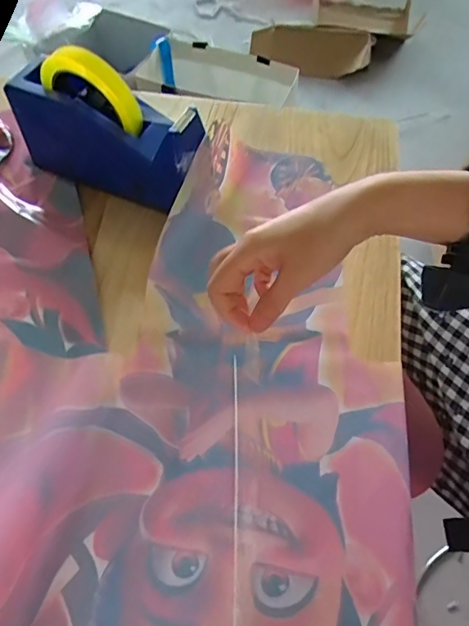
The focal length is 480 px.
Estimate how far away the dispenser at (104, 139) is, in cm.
50.7
